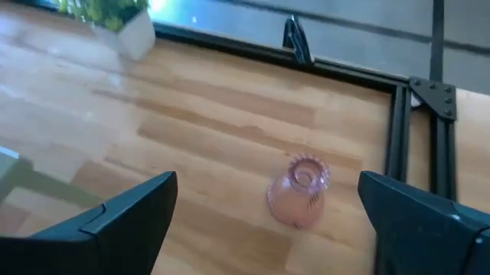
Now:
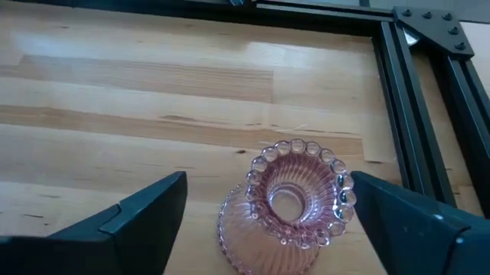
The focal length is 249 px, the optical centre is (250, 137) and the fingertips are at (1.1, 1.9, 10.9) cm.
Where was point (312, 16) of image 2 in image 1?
[350, 76]
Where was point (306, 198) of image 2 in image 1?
[312, 178]
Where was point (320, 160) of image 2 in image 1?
[319, 163]
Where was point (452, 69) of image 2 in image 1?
[437, 128]
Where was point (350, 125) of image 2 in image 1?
[357, 150]
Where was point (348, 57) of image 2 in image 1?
[370, 106]
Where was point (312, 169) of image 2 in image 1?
[315, 166]
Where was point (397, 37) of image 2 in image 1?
[405, 99]
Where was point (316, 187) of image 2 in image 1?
[316, 174]
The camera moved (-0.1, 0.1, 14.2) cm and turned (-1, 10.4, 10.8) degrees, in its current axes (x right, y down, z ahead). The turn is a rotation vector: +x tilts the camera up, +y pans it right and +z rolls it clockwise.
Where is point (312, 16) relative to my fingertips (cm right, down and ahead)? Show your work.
In image 1: (350, 76)
Lens distortion: small
Without the rotation = (350, 76) rotated by (1, -10.4, -10.8) degrees = (288, 62)
Disparity in y = 62 - 16 = 46 px
Pixels from centre = 62 - 137 = -75 px
Depth = (focal length × move down - pixels from centre × move ahead) / disparity = (249 × 0.1 - (-75) × 14.2) / 46 = (24.9 - (-1065)) / 46 = 1089.9 / 46 = 23.7 cm
Right of the camera ≈ 6.1 cm
Down from the camera ≈ -11.7 cm
Offset = (right, down, depth) - fingertips = (6.1, -11.7, 23.7) - (1.1, 1.9, 10.9) = (5.0, -13.6, 12.8) cm
If I closed now, would that point be between the fingertips? no
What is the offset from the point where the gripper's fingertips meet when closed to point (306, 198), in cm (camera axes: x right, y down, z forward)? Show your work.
In image 1: (312, 178)
Lens distortion: small
Without the rotation = (312, 178) rotated by (1, -10.4, -10.8) degrees = (272, 165)
Disparity in x = 272 - 306 = -34 px
Pixels from centre = 272 - 250 = 22 px
Depth = (focal length × move right - pixels from centre × move ahead) / disparity = (249 × (-0.1) - 22 × 14.2) / (-34) = (-24.9 - 312.4) / (-34) = -337.3 / (-34) = 9.9 cm
Right of the camera = (x - centre x) × depth / focal length = (306 - 250) × 9.9 / 249 = 2.2 cm
Down from the camera = (y - centre y) × depth / focal length = (198 - 137) × 9.9 / 249 = 2.4 cm
Offset = (right, down, depth) - fingertips = (2.2, 2.4, 9.9) - (1.1, 1.9, 10.9) = (1.1, 0.5, -1.0) cm
If I closed now, would that point be between the fingertips? yes
